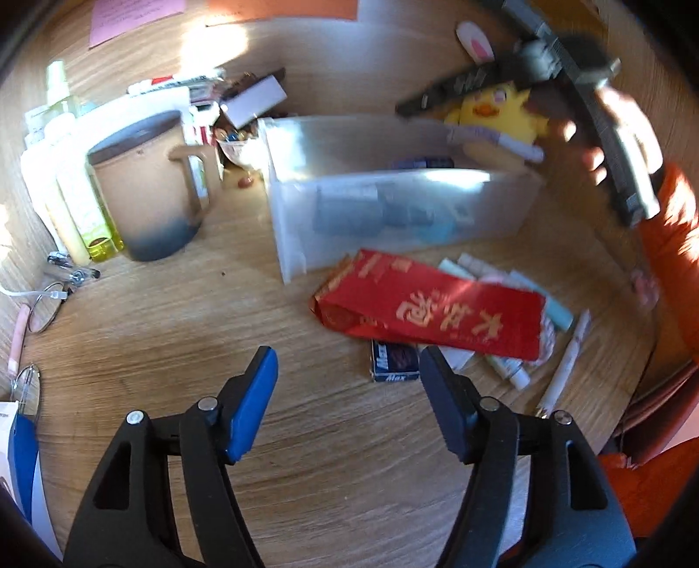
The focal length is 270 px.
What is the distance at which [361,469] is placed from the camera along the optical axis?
111 mm

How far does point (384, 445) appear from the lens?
0.12 m

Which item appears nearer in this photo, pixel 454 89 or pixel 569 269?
pixel 454 89

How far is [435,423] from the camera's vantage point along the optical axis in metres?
0.13

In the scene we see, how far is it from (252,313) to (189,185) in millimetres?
119

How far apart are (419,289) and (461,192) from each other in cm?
9.2

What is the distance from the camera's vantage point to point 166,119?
13.9 centimetres

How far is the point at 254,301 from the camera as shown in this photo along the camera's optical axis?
177mm

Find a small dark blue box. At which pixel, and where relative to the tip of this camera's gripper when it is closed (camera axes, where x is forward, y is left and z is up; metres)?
[393,365], offset (0.014, -0.025, -0.011)

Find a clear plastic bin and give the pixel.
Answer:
(302, 245)

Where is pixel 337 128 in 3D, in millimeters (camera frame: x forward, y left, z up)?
(259, 14, 170)

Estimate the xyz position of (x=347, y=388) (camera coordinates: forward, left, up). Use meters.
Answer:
(0.141, 0.001, -0.058)

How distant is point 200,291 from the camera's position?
0.18 m

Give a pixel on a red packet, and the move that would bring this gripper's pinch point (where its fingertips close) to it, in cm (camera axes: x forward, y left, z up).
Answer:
(428, 306), offset (1.1, -4.3, 2.3)

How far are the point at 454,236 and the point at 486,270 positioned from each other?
0.05 metres

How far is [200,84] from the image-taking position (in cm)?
16.8

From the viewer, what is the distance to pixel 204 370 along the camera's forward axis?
0.14m

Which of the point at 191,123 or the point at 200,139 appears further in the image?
the point at 200,139

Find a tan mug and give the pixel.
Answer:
(149, 188)

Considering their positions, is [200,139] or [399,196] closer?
[399,196]

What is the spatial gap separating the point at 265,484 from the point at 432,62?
0.55m
